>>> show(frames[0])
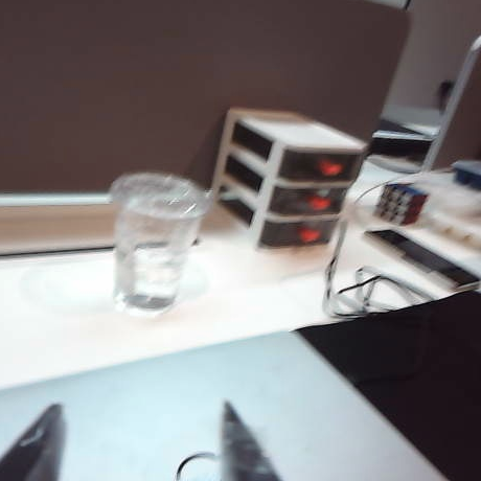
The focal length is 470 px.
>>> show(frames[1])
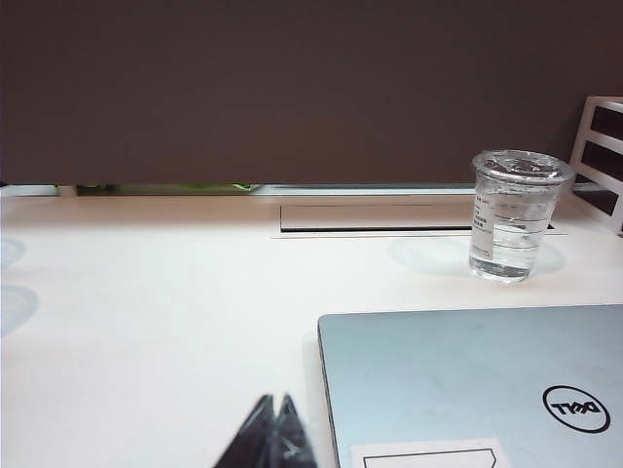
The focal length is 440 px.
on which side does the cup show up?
Right.

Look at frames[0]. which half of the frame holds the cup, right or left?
Left.

